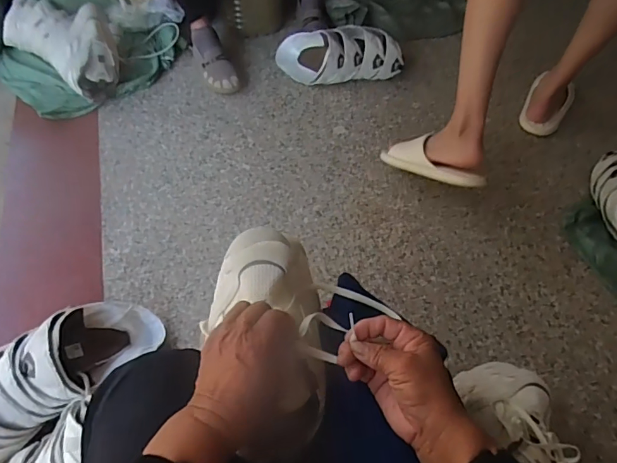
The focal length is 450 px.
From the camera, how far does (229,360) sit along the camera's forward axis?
37.4 centimetres

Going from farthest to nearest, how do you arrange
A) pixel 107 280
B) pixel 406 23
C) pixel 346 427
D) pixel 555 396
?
1. pixel 406 23
2. pixel 107 280
3. pixel 555 396
4. pixel 346 427

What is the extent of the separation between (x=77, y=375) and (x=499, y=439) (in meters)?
0.68

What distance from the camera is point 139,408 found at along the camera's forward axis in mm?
469

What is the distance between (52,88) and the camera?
1290mm

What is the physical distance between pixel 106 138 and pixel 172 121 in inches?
6.99

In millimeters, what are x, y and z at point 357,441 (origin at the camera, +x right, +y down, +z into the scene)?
(52, 222, 473)

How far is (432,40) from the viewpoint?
150.6cm

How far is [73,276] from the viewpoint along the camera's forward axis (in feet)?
3.31

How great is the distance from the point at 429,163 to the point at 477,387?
504mm

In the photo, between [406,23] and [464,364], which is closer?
[464,364]

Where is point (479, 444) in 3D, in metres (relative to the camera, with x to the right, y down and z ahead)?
(0.133, 0.165, 0.344)

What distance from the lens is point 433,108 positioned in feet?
4.35

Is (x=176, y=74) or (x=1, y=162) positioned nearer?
(x=1, y=162)

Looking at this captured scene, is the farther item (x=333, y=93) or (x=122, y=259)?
(x=333, y=93)

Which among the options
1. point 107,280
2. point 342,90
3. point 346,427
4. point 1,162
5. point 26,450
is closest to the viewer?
point 346,427

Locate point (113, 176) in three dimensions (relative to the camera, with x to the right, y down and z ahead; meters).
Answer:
(-0.486, -0.136, 1.130)

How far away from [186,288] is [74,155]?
51.2cm

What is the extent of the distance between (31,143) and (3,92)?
0.844 ft

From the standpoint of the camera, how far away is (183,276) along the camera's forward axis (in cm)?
98.4

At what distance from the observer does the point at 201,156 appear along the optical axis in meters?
1.18

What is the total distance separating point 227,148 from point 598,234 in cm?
94.5

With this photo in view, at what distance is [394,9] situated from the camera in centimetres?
155.9
